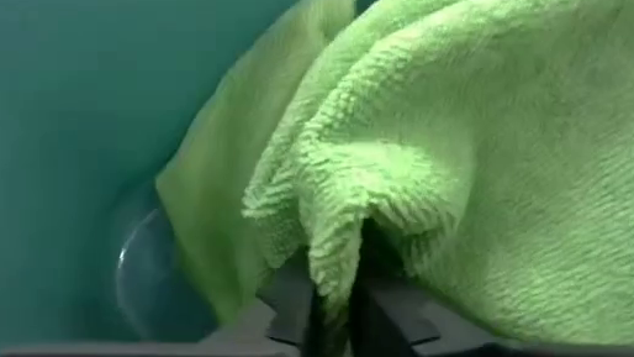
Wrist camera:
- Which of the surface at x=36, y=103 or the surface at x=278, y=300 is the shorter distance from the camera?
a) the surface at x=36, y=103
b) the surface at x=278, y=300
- b
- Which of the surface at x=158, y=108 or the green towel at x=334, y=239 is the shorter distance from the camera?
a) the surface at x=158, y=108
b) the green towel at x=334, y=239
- b
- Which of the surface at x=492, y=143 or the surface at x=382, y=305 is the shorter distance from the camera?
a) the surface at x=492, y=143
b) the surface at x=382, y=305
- b
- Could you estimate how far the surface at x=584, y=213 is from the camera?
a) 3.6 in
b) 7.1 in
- a
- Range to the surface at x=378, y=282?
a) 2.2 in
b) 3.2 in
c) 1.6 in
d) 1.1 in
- b
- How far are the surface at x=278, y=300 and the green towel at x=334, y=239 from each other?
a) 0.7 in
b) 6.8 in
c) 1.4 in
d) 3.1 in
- a
